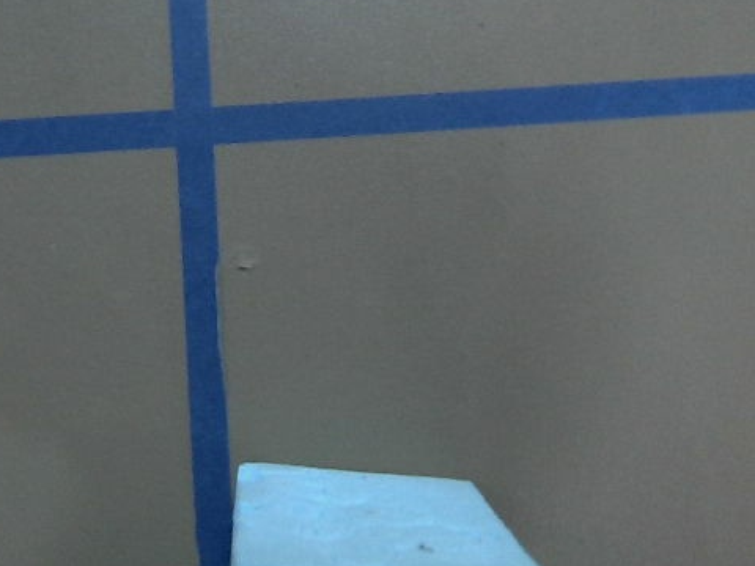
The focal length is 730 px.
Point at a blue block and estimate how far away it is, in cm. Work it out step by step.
Position in the image: (309, 524)
Edges: (235, 523), (502, 523)
Apparent size = 502 − 235 = 267 px
Real size ≈ 6.1 cm
Depth = focal length × real size ÷ apparent size = 730 × 6.1 ÷ 267 = 16.7 cm
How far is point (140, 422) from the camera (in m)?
0.192
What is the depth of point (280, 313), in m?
0.194
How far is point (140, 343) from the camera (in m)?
0.193
